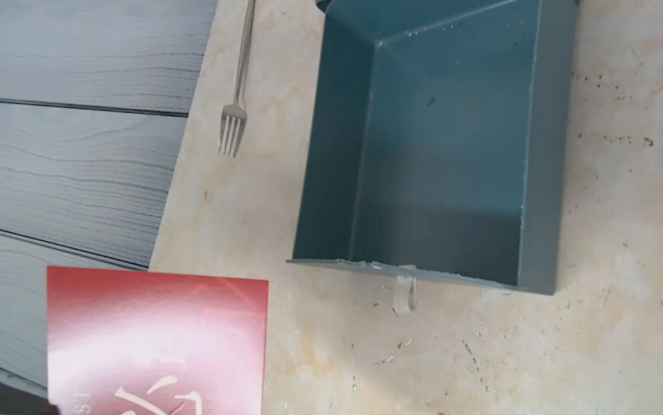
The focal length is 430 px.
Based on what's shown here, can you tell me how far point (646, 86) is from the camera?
0.224m

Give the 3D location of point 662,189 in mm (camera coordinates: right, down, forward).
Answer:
(182, -9, 207)

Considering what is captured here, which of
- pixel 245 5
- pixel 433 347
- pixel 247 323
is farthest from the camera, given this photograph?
pixel 245 5

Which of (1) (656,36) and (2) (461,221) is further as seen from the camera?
(2) (461,221)

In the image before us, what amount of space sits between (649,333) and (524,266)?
0.076 m

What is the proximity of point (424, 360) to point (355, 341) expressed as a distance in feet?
0.234

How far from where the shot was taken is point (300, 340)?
0.405 meters

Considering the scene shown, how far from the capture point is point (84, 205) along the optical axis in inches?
27.47

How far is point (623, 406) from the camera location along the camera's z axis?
20.0cm

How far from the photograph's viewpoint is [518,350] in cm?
24.9

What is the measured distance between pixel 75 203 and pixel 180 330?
55.9 centimetres

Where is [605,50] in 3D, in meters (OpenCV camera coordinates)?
(0.171, -0.091, 0.246)

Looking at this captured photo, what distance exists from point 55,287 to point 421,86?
10.46 inches

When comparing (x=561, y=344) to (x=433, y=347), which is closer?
(x=561, y=344)

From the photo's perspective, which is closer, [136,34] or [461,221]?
[461,221]

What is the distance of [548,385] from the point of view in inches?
9.09

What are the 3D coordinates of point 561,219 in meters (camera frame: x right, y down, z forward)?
(0.144, 0.007, 0.245)

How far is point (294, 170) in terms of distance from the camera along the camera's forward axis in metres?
0.467

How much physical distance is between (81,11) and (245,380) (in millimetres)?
616

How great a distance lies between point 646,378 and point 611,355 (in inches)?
0.77

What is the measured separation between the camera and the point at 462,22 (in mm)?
327

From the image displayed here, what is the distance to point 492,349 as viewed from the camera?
0.860 ft

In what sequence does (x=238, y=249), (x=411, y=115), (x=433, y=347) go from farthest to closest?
1. (x=238, y=249)
2. (x=411, y=115)
3. (x=433, y=347)
